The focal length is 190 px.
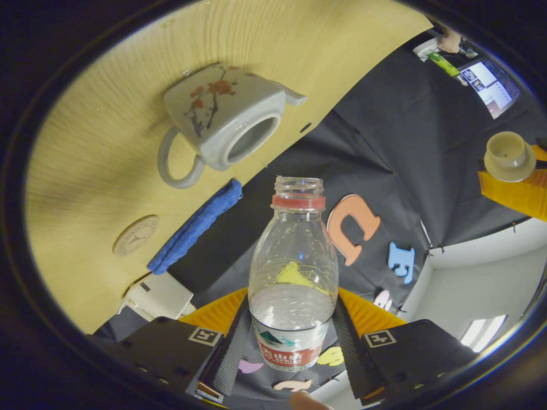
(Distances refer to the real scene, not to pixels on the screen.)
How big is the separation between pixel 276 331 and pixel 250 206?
613mm

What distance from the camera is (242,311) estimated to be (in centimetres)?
10.0

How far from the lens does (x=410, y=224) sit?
100.4 cm

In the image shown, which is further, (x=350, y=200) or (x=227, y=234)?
(x=350, y=200)

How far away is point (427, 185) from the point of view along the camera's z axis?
776mm

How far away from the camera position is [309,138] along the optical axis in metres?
0.840

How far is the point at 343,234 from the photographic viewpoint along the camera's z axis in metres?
0.818

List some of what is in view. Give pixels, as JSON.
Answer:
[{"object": "teapot", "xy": [225, 117]}, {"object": "water bottle", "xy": [294, 273]}, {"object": "round pale coaster", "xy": [135, 234]}, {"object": "worktop", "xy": [101, 170]}]

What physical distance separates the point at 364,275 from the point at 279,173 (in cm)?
75.0

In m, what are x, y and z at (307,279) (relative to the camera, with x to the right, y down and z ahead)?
(0.020, 0.051, 0.100)

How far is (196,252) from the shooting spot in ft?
1.984

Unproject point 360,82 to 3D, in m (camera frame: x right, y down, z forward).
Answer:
(0.340, -0.595, 0.533)

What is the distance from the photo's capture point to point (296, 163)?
79.0 centimetres

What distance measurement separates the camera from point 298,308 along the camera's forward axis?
96mm

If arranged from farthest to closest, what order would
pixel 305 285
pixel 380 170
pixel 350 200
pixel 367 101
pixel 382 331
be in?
pixel 380 170 > pixel 350 200 > pixel 367 101 > pixel 305 285 > pixel 382 331

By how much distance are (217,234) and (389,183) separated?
1016 millimetres

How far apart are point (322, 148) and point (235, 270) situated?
2.457 feet

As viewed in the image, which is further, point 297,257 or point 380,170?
point 380,170
